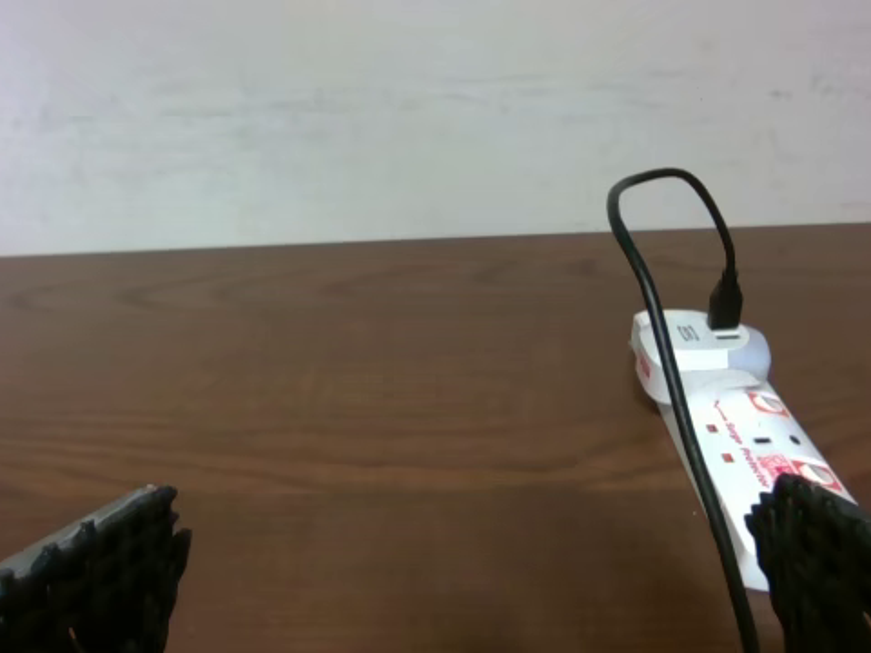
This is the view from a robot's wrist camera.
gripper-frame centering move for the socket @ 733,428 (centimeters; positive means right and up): (14.6, -10.7)
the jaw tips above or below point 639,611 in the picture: above
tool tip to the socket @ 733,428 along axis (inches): 7.4
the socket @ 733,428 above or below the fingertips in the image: above
